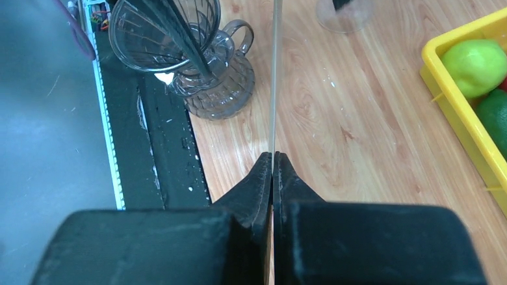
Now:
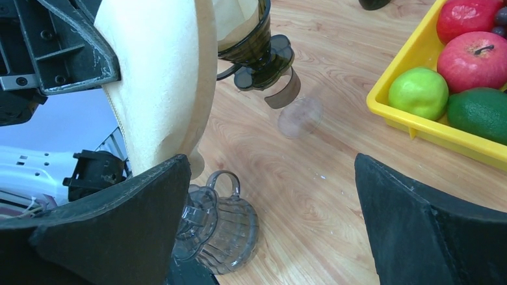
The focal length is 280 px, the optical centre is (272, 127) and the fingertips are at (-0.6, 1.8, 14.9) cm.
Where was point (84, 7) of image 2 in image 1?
out of view
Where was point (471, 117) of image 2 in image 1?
[500, 121]
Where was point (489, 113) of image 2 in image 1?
out of view
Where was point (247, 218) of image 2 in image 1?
[247, 82]
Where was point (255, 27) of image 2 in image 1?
out of view
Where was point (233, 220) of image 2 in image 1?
[234, 79]
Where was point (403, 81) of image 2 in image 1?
[474, 49]
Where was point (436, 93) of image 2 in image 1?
[492, 80]
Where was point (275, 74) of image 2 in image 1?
out of view
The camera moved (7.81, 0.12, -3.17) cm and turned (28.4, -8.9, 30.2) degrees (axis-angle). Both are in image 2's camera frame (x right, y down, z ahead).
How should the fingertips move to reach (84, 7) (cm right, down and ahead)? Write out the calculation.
Same point in image 1: out of view, so can't triangulate
Depth by eye ≈ 17.7 cm
Right of the camera ≈ -12.1 cm
Down from the camera ≈ -7.7 cm
From the fingertips = (right, down, depth) - fingertips = (-12.1, -7.7, 17.7) - (-0.6, 1.8, 14.9) = (-11.5, -9.5, 2.8) cm
Would closing now pinch that exact spot? no
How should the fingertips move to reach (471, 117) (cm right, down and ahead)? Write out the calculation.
Same point in image 1: (500, 121)
Lens distortion: small
Corrected for the turn = (500, 121) rotated by (-28.4, 8.9, -30.2) degrees = (580, 119)
Shift in x = 580 - 471 = 109 px
Pixels from centre = 580 - 272 = 308 px
Depth = (focal length × move right - pixels from centre × move ahead) / shift = (280 × 7.81 - 308 × (-3.17)) / 109 = (2186.8 - (-976.36)) / 109 = 3163.16 / 109 = 29.0 cm
Right of the camera ≈ 20.8 cm
Down from the camera ≈ -1.1 cm
From the fingertips = (right, down, depth) - fingertips = (20.8, -1.1, 29.0) - (-0.6, 1.8, 14.9) = (21.4, -2.9, 14.1) cm
Would closing now pinch that exact spot? no
